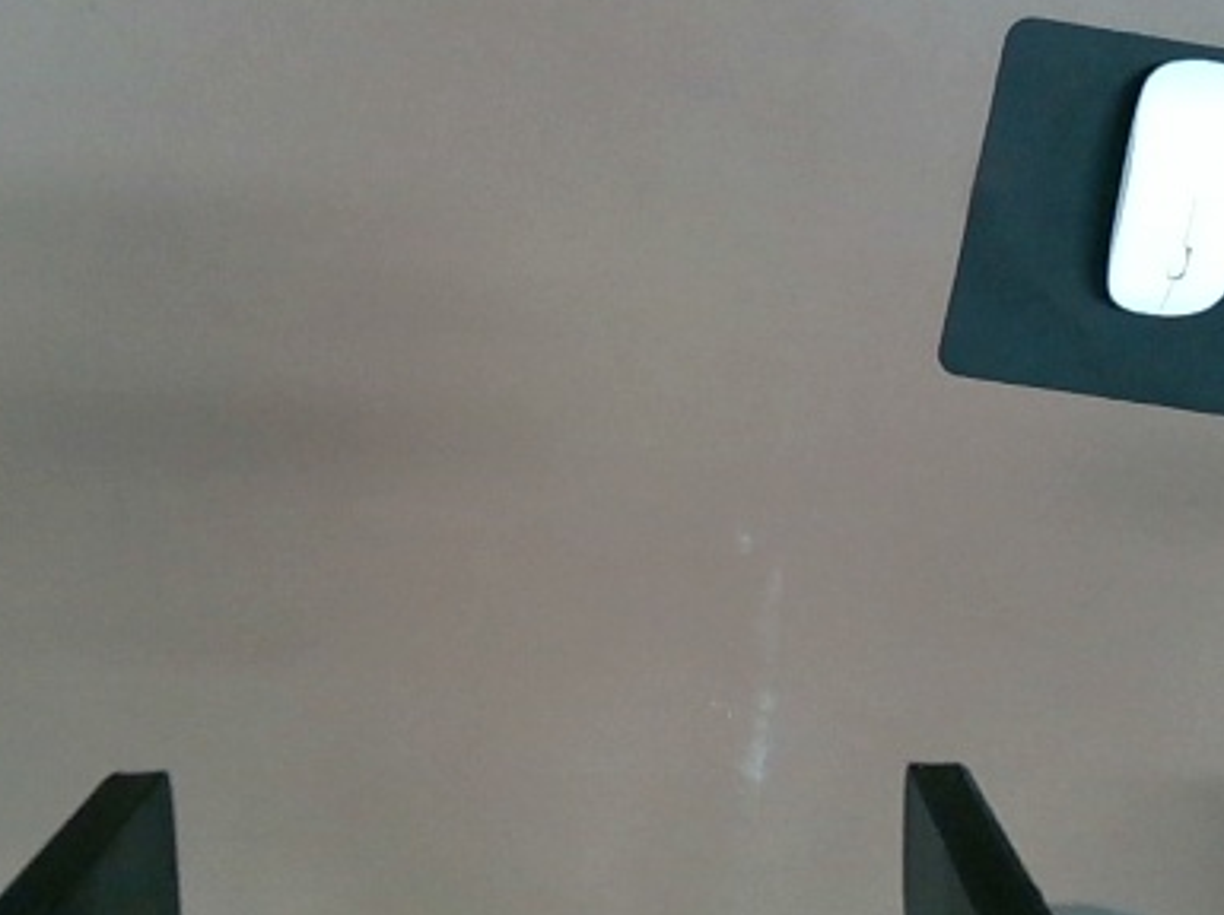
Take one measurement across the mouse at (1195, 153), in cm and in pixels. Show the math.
Physical size ≈ 11.1 cm
Edge pixels: (1169, 315), (1211, 61)
Size in pixels = √((1211 − 1169)² + (315 − 61)²) = 257 px
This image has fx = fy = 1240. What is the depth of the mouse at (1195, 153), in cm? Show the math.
Depth = focal length × physical size / size in pixels = 1240 × 11.1 / 257 = 53.6 cm
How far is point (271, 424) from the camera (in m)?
0.580
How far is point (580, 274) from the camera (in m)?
0.562
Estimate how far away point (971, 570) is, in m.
0.596
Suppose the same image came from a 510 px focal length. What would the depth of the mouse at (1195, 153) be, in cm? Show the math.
Depth = focal length × physical size / size in pixels = 510 × 11.1 / 257 = 22.0 cm
